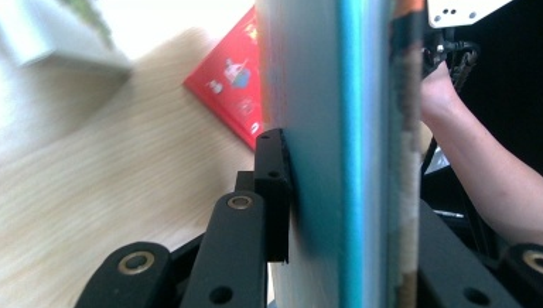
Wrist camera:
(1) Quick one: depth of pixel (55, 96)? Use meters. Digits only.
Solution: 0.239
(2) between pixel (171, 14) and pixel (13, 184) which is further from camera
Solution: pixel (171, 14)
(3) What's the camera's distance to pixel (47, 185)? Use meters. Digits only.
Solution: 0.235
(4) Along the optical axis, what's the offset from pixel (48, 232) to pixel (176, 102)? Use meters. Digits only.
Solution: 0.058
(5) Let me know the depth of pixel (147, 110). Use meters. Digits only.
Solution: 0.278
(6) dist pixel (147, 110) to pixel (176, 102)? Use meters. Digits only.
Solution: 0.028
